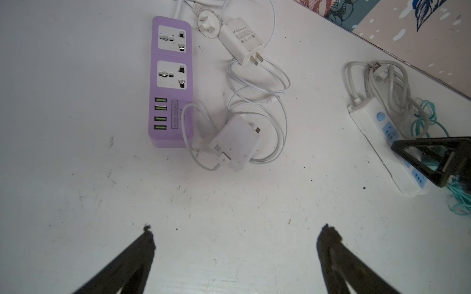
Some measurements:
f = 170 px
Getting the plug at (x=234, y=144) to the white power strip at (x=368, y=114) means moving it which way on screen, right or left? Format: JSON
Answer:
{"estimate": "right"}
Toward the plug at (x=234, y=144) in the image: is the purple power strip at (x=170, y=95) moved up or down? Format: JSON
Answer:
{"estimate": "down"}
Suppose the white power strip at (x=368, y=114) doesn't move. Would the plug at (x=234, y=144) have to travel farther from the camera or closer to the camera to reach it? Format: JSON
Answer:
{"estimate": "farther"}
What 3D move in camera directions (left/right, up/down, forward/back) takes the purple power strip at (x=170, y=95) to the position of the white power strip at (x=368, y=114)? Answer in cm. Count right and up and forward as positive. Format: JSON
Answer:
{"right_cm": 32.2, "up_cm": -0.4, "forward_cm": 11.0}
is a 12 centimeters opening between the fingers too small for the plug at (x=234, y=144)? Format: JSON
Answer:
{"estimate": false}
